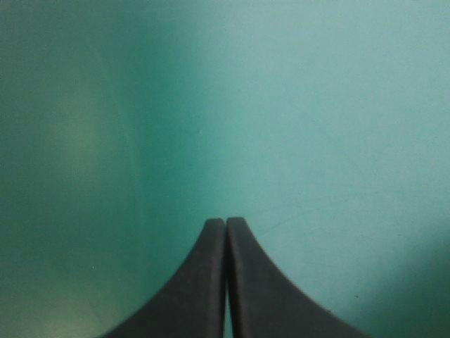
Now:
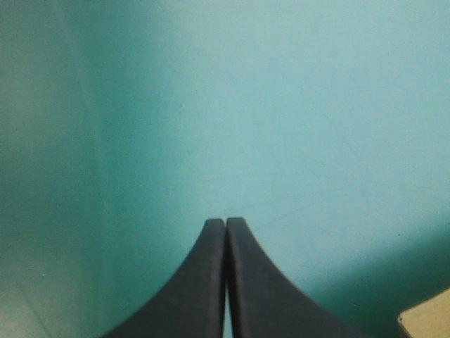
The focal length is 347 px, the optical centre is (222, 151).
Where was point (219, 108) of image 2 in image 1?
[231, 130]
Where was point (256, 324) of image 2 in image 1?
on the gripper
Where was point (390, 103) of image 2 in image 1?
[386, 117]
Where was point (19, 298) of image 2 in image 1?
[74, 288]
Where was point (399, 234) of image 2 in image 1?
[398, 233]
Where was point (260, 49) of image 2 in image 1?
[265, 79]
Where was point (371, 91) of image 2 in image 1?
[367, 107]
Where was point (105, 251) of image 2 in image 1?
[140, 250]
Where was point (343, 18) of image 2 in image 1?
[339, 46]
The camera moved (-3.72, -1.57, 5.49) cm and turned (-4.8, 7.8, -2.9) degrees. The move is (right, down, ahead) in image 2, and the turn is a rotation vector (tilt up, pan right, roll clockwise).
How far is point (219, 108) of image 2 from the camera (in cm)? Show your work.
Match in image 1: (231, 130)
Lens distortion: small
Corrected for the turn = (231, 130) rotated by (4.8, -7.8, 2.9) degrees = (185, 100)
Disparity in x = 185 - 219 = -34 px
Pixels from centre = 185 - 222 = -37 px
Depth = (focal length × move right - pixels from centre × move ahead) / disparity = (347 × (-3.72) - (-37) × 5.49) / (-34) = (-1290.84 - (-203.13)) / (-34) = -1087.71 / (-34) = 32.0 cm
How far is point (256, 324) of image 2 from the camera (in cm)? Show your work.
Match in image 1: it moves with the camera, so can't triangulate
Depth ≈ 6.1 cm
